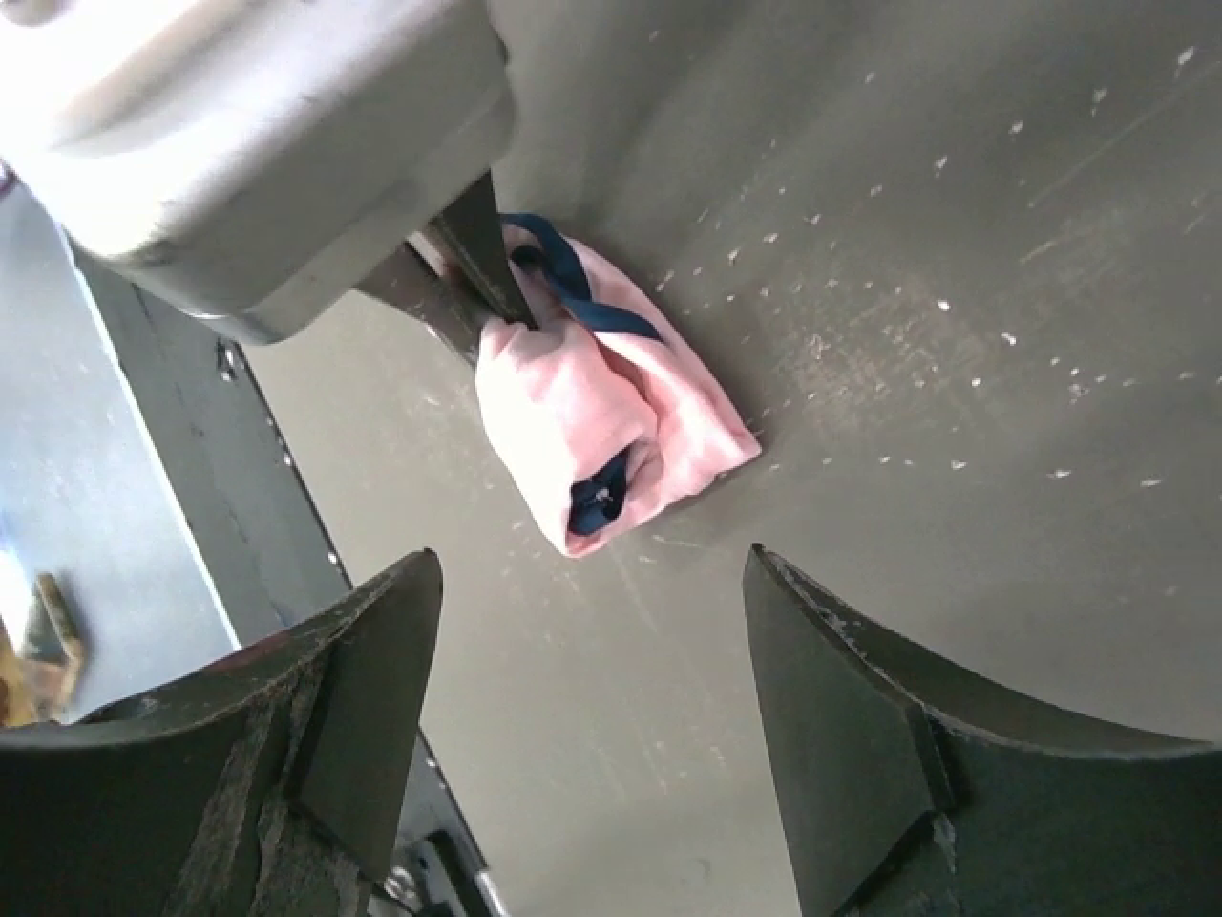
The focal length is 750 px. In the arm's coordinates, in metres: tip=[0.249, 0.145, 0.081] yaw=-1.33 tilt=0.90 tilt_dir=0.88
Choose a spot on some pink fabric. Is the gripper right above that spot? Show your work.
Pink fabric: at (569, 396)
Spot straight below the gripper: (751, 500)
Offset right in the picture ≈ -0.036 m
Offset up in the picture ≈ 0.028 m
Picture right, in the arm's axes = (cos(yaw), sin(yaw)) = (cos(-1.33), sin(-1.33)) = (0.238, -0.971)
Picture up, in the arm's axes = (-sin(yaw), cos(yaw)) = (0.971, 0.238)
Move = offset right * picture right + offset up * picture up = -0.036 * (0.238, -0.971) + 0.028 * (0.971, 0.238) = (0.019, 0.042) m
Goal = tip + move = (0.249, 0.145) + (0.019, 0.042) = (0.268, 0.187) m
Distance to move = sqrt(0.019^2 + 0.042^2) = 0.046 m
Lined up (within 0.02 m)? 0.046 >= 0.02, so no
